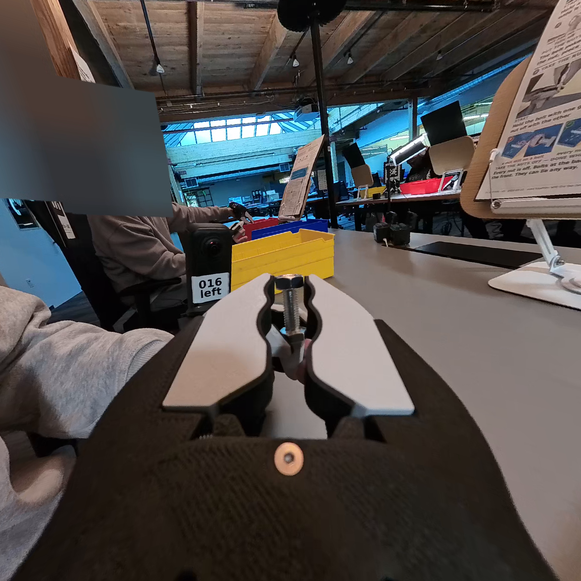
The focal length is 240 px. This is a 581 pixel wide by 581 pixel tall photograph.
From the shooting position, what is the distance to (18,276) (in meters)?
3.141

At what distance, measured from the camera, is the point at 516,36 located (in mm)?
4955

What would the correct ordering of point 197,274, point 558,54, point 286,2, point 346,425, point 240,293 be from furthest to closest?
1. point 286,2
2. point 558,54
3. point 197,274
4. point 240,293
5. point 346,425

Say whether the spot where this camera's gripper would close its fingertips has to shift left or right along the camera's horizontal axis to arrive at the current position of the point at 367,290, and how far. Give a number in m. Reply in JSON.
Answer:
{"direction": "right", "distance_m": 0.159}

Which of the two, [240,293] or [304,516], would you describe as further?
[240,293]

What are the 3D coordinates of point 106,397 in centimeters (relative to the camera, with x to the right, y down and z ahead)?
(-19.8, 11.5, 26.2)

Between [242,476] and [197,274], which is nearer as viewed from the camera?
[242,476]

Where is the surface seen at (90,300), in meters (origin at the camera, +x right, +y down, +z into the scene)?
(-0.671, 0.032, 0.817)

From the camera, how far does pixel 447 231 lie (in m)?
1.890

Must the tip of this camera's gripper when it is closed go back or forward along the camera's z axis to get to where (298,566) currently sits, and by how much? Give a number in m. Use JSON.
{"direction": "back", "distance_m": 0.108}

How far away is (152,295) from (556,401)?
3.774ft

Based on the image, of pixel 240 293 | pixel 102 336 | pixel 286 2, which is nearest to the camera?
pixel 240 293

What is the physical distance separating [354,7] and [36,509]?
5015mm

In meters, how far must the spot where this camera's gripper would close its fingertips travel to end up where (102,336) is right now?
0.280

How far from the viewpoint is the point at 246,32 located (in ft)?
12.581

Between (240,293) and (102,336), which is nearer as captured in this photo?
(240,293)

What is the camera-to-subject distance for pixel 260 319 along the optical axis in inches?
3.81

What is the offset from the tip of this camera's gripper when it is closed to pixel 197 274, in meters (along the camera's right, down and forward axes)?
(-0.094, -0.009, 0.101)

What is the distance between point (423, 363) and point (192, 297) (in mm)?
228

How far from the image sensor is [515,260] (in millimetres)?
505

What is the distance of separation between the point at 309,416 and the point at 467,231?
2871 millimetres

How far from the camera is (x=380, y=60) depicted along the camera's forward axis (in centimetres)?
495.9

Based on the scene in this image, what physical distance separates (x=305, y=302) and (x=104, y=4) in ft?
16.276

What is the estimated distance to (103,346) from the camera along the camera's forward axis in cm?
27.8

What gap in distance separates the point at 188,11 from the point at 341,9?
10.561 feet

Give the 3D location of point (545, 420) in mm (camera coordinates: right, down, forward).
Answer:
(212, 108, 203)

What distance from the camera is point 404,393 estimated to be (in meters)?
0.068
